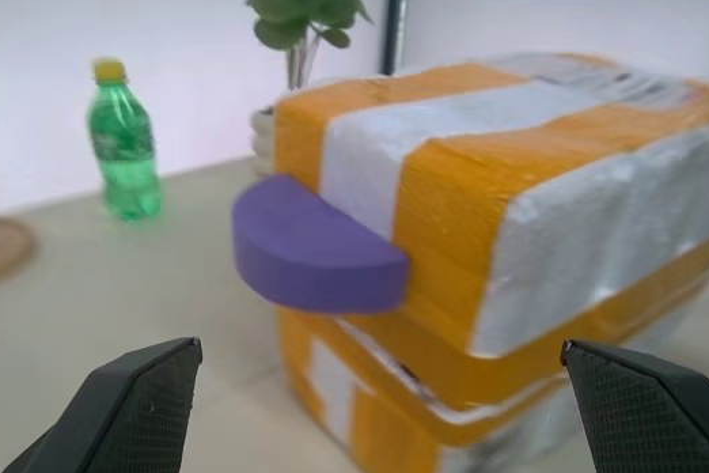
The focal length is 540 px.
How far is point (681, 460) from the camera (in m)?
0.069
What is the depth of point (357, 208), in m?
0.235
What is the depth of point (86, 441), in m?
0.064
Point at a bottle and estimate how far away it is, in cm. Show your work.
Position in the image: (121, 132)
Endpoints: (104, 58), (140, 217)
Apparent size = √((140 - 104)² + (217 - 58)²) = 163 px
Physical size ≈ 16.9 cm
Distance from the camera = focal length · physical size / apparent size = 540 · 16.9 / 163 = 56.0 cm
